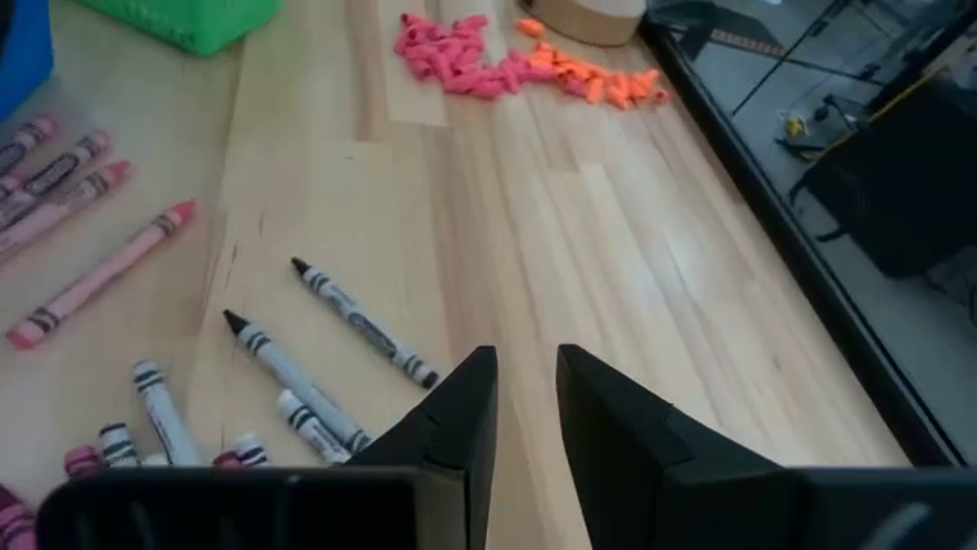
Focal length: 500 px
(1) If a robot misplaced the grey crayon seen at (249, 333) onto the pink crayon seen at (93, 188)'s location, which direction in the image fixes it, right or left?
A: left
B: right
Solution: B: right
(2) Viewing this image upside down (turned, not mirrored), which side of the pink crayon seen at (93, 188) is the grey crayon seen at (249, 333) on, left or right?
A: left
B: right
Solution: A: left
(3) Which of the grey crayon seen at (249, 333) or the pink crayon seen at (93, 188) has the larger y coordinate if y increases upward in the image?
A: the pink crayon
B: the grey crayon
Solution: A: the pink crayon
